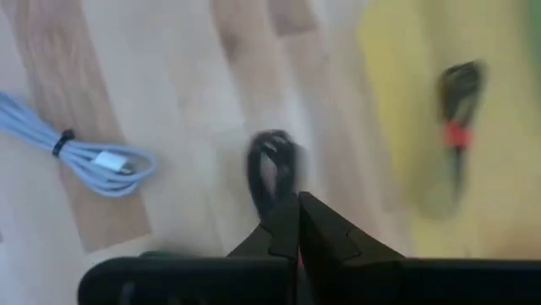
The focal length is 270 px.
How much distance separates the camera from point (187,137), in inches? approximately 8.0in
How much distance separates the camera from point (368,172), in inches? approximately 9.0in
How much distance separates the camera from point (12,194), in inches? approximately 7.2in
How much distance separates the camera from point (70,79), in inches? approximately 7.5in
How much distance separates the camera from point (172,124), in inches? approximately 8.0in
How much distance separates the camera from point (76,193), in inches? approximately 7.5in
